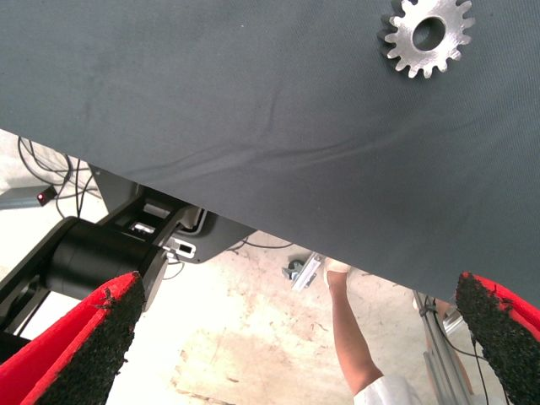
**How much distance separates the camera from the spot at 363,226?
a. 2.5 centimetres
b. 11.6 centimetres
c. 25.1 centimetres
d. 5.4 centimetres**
c

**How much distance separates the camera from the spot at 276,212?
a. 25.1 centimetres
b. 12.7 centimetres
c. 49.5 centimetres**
a

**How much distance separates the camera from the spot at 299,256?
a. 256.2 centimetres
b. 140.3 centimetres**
b

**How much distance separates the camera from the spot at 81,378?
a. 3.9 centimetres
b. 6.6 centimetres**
b

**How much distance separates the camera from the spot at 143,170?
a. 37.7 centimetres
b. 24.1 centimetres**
b

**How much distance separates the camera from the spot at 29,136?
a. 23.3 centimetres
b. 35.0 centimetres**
a

